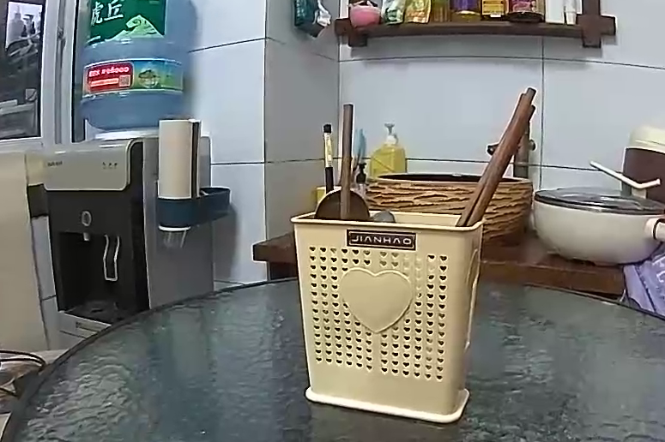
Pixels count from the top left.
I'd like to know the width of the cream perforated utensil holder.
13.4 cm
